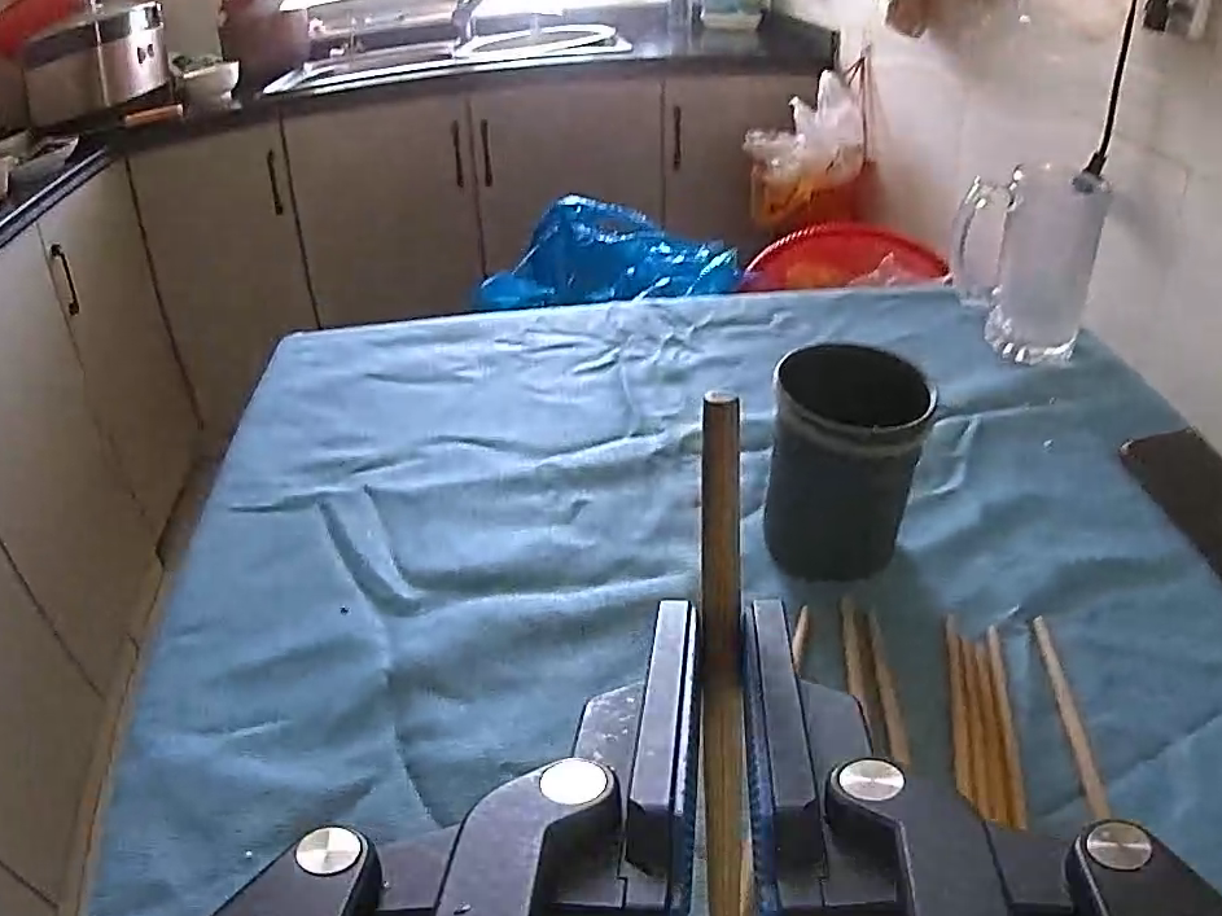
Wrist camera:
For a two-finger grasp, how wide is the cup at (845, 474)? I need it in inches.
I'd put it at 2.8 inches.
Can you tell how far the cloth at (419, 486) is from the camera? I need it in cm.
Looks like 46.4 centimetres.
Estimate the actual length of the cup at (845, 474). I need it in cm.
12.7 centimetres, roughly.
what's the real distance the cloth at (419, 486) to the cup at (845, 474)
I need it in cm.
I get 26.0 centimetres.
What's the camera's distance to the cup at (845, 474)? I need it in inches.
About 14.9 inches.
